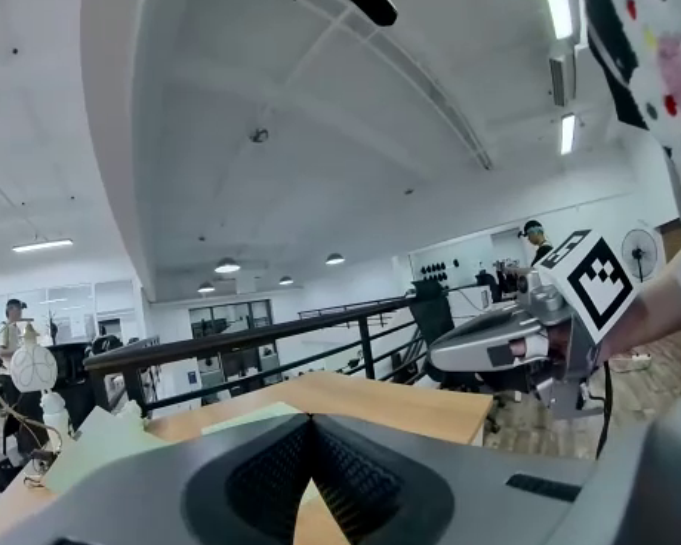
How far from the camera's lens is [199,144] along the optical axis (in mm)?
2568

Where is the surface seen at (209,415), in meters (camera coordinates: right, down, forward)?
(-0.457, 0.497, 0.601)

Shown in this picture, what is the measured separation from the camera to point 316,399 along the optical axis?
0.708 m

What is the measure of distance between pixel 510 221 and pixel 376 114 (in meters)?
4.078

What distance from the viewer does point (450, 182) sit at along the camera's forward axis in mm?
5296

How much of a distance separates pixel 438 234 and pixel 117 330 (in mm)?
8142

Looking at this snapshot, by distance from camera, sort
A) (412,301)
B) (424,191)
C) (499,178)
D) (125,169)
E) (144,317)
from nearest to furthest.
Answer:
(125,169), (412,301), (144,317), (499,178), (424,191)

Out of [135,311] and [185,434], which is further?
[135,311]

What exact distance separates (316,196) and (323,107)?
85.62 inches

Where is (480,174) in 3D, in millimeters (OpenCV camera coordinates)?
(3372, -2424, 4875)

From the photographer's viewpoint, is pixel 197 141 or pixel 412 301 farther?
pixel 197 141

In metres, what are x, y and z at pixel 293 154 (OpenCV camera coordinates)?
(-0.724, -1.953, 3.453)

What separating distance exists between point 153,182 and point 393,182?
4772mm

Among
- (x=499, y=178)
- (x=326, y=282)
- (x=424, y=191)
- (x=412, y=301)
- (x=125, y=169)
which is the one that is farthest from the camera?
(x=326, y=282)

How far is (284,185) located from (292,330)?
370.0 centimetres

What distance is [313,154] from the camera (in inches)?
140.88

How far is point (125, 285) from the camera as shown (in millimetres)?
3649

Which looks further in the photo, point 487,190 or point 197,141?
point 487,190

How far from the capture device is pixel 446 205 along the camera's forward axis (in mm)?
5525

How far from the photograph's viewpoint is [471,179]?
5.020 m

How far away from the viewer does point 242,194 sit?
396.4 centimetres

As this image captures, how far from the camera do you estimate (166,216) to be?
11.956 ft

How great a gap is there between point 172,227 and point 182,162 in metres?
1.919
